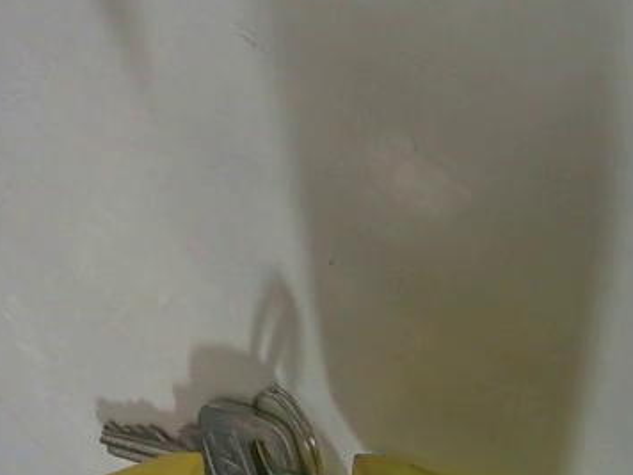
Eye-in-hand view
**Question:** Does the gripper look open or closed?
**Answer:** It looks open, with a gap between its two yellow fingertips.

**Question:** Can you estimate how far the surface at (575, 127) is from the surface at (345, 105)? Answer in a sentence.
**Answer:** A string stretched from the surface at (345, 105) to the surface at (575, 127) would measure 2.6 cm.

**Question:** Not the pixel distance, the real one: how far is the table at (468, 77) from the surface at (224, 390)? Answer in a sentence.
**Answer:** Taking depth into account, the table at (468, 77) and the surface at (224, 390) are 6.4 cm apart.

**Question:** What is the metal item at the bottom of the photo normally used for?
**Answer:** It is normally used for opening and closing locks.

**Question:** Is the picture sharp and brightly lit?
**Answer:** No, it is rather dim and soft, with large shadows across the pale surface.

